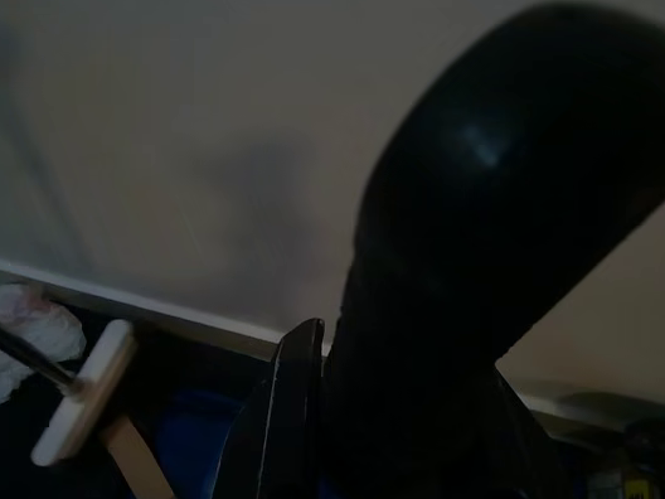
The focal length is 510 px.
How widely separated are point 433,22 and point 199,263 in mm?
373

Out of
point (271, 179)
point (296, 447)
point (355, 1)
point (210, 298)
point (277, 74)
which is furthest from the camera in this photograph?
point (210, 298)

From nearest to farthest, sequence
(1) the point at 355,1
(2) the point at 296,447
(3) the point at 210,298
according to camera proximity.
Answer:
(2) the point at 296,447 < (1) the point at 355,1 < (3) the point at 210,298

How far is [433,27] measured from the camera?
0.893 feet

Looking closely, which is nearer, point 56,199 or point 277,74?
point 277,74

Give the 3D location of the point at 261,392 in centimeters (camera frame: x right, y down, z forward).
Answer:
(-1.1, 2.2, 7.9)

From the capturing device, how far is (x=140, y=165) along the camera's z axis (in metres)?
0.44

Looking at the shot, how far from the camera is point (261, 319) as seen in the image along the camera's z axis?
2.064 feet

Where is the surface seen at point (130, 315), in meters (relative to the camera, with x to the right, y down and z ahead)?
(-0.282, 0.091, 0.713)

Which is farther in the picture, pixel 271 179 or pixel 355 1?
pixel 271 179

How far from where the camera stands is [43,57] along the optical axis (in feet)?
1.22

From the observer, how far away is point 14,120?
43.7 cm

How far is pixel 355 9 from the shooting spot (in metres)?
0.28

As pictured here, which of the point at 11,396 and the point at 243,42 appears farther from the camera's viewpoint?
the point at 11,396

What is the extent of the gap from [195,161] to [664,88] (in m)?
0.37

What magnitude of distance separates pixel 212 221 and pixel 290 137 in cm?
14.7

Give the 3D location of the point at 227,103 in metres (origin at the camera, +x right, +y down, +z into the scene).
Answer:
(-0.074, -0.102, 0.356)

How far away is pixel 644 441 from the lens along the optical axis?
0.51m

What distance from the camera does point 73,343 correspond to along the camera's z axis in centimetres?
69.9

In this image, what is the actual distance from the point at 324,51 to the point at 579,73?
10.30 inches

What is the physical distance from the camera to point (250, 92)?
34.2 cm

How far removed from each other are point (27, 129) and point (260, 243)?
0.23 metres

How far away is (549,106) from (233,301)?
1.895 feet
